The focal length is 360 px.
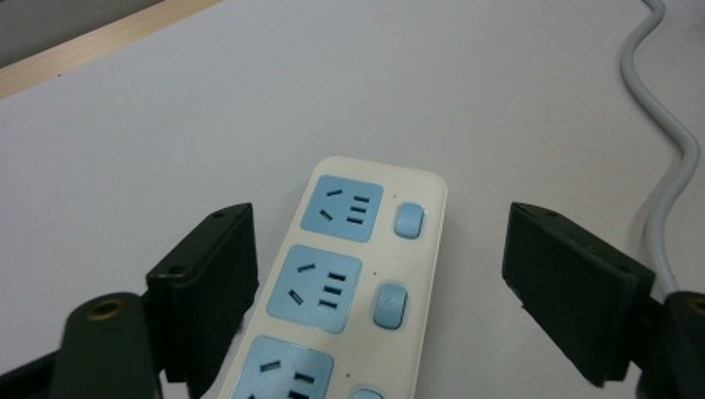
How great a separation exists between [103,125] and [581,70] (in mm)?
363

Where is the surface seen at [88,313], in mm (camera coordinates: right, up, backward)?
(-45, -20, -62)

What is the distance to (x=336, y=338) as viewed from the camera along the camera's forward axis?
0.471 ft

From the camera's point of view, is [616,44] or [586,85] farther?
[616,44]

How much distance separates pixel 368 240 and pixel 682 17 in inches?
13.87

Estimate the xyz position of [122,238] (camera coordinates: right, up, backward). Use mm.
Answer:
(-136, -23, -211)

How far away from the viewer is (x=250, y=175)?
0.232 metres

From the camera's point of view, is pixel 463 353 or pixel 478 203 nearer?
pixel 463 353

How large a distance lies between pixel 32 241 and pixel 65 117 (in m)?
0.112

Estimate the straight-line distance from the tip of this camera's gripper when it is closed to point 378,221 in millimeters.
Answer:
59

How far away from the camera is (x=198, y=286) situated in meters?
0.067

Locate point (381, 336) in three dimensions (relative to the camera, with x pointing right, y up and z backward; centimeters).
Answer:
(1.1, -5.4, -14.3)

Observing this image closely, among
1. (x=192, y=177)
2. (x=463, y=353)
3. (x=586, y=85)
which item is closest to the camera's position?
(x=463, y=353)

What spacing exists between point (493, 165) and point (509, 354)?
0.366 feet

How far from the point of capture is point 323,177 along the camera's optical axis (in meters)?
0.189

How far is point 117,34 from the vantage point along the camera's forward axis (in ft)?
1.135

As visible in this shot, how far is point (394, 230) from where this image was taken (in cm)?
16.9

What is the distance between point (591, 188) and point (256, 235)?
19.7 centimetres

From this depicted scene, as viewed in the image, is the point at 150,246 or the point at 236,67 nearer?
the point at 150,246

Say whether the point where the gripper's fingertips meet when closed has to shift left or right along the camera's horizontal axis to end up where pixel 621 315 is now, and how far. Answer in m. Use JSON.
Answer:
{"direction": "right", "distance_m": 0.040}

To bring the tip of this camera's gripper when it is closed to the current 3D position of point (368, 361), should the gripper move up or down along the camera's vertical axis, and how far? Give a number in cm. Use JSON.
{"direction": "down", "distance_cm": 5.5}

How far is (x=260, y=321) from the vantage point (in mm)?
149

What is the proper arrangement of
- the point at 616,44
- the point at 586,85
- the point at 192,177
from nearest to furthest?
the point at 192,177, the point at 586,85, the point at 616,44

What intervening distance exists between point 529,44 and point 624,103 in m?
0.089

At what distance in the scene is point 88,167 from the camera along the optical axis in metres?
0.245

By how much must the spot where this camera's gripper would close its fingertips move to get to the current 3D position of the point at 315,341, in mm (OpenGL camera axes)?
(-25, -49, -30)

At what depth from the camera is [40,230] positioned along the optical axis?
217 millimetres
